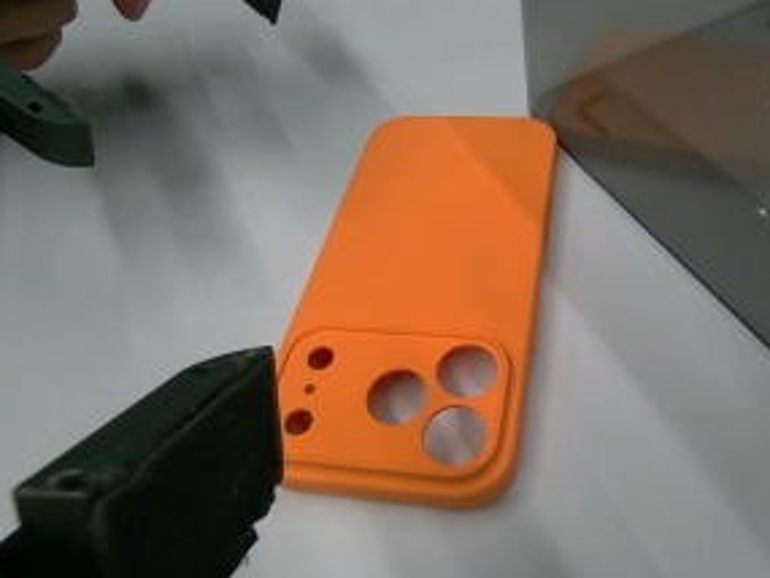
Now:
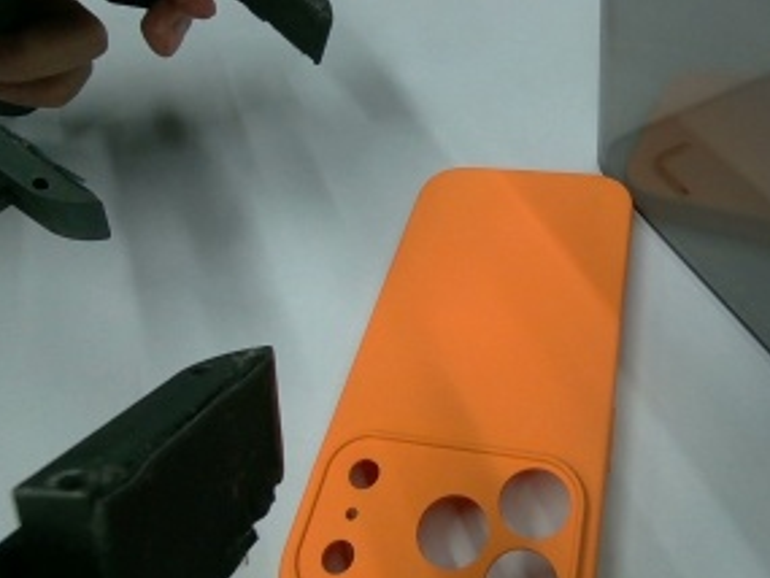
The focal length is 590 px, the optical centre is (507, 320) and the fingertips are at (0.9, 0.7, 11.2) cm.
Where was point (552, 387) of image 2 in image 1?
[483, 283]
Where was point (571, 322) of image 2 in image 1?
[501, 233]
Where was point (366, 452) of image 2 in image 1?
[322, 341]
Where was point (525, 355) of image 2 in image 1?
[461, 260]
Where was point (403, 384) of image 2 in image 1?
[355, 288]
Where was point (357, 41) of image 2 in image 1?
[310, 15]
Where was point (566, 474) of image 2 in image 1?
[494, 347]
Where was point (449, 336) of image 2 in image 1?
[395, 249]
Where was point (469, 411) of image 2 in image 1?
[412, 305]
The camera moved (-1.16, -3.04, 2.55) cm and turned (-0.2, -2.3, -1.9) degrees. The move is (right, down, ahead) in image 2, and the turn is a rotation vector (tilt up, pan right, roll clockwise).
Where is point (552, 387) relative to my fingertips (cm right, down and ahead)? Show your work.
In image 1: (483, 283)
Lens distortion: small
Corrected for the turn = (483, 283) rotated by (0.2, 2.3, 1.9) degrees = (508, 281)
Shift in y = 281 - 387 = -106 px
Pixels from centre = 281 - 320 = -39 px
Depth = (focal length * move down - pixels from centre * move ahead) / shift = (590 * (-3.04) - (-39) * 2.55) / (-106) = (-1793.6 - (-99.45)) / (-106) = -1694.15 / (-106) = 16.0 cm
Right of the camera = (x - centre x) * depth / focal length = (552 - 507) * 16.0 / 590 = 1.2 cm
Down from the camera = (y - centre y) * depth / focal length = (387 - 320) * 16.0 / 590 = 1.8 cm
From the fingertips = (right, down, depth) - fingertips = (1.2, 1.8, 16.0) - (0.9, 0.7, 11.2) = (0.3, 1.1, 4.8) cm
If I closed now, would that point be between the fingertips? no
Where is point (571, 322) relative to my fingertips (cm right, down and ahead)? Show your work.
In image 1: (501, 233)
Lens distortion: small
Corrected for the turn = (501, 233) rotated by (0.2, 2.3, 1.9) degrees = (528, 231)
Shift in y = 231 - 322 = -91 px
Pixels from centre = 231 - 320 = -89 px
Depth = (focal length * move down - pixels from centre * move ahead) / shift = (590 * (-3.04) - (-89) * 2.55) / (-91) = (-1793.6 - (-226.95)) / (-91) = -1566.65 / (-91) = 17.2 cm
Right of the camera = (x - centre x) * depth / focal length = (571 - 507) * 17.2 / 590 = 1.9 cm
Down from the camera = (y - centre y) * depth / focal length = (322 - 320) * 17.2 / 590 = 0.1 cm
From the fingertips = (right, down, depth) - fingertips = (1.9, 0.1, 17.2) - (0.9, 0.7, 11.2) = (1.0, -0.6, 6.0) cm
If I closed now, would that point be between the fingertips? no
